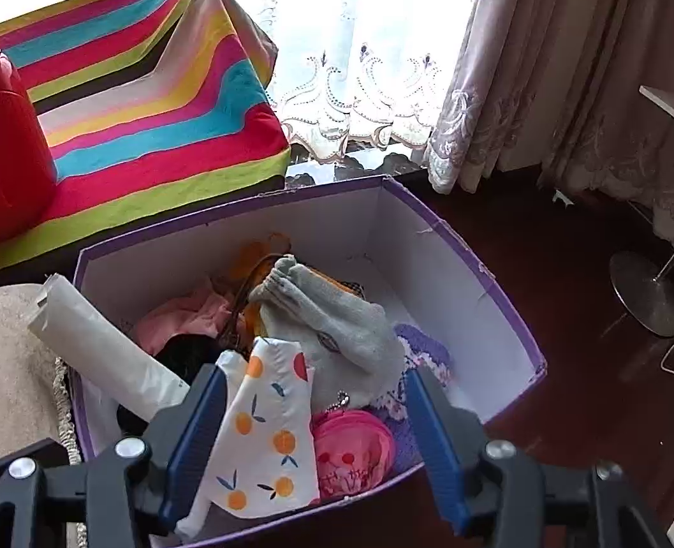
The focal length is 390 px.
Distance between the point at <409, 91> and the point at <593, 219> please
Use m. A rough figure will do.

1.05 m

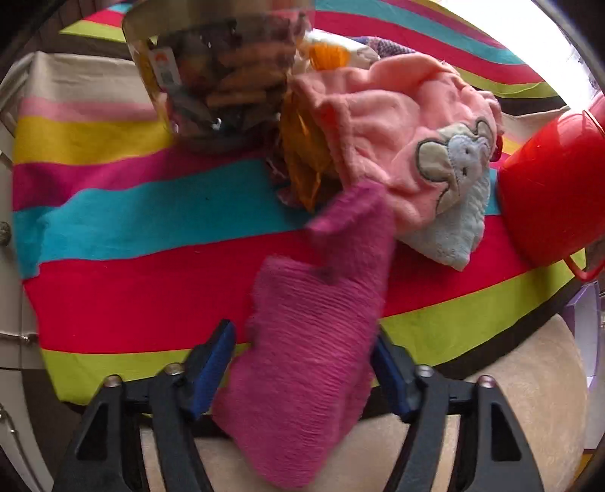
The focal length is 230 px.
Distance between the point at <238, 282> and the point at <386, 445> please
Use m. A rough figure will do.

0.16 m

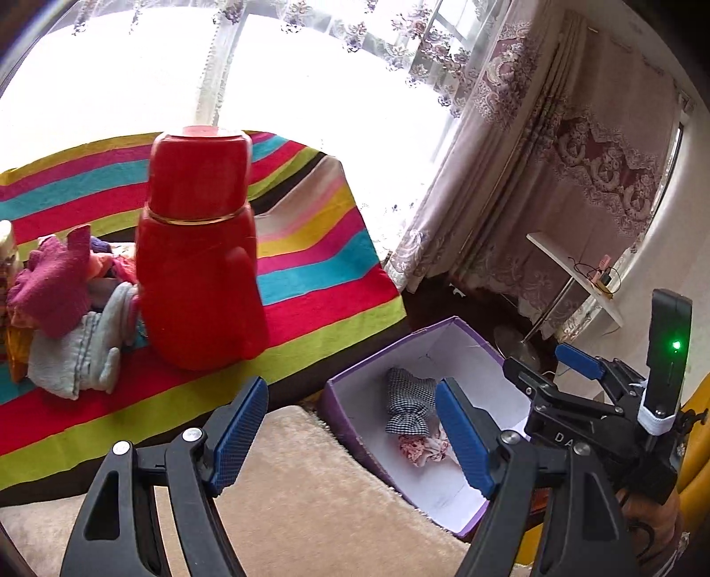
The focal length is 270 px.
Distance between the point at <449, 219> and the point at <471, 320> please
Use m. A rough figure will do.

0.77 m

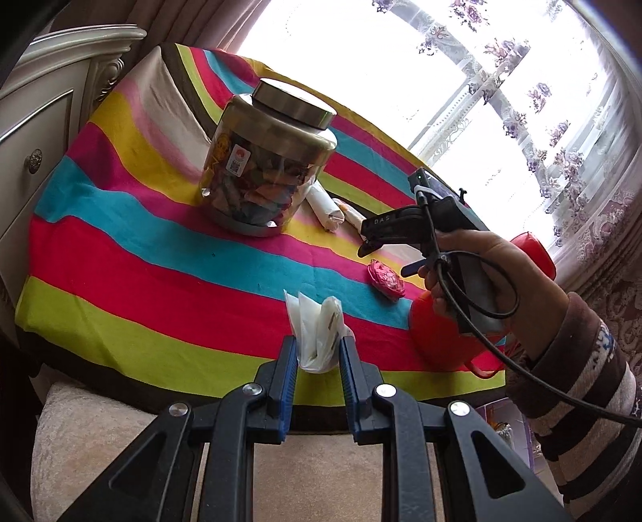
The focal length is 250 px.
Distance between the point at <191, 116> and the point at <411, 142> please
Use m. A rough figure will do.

0.61 m

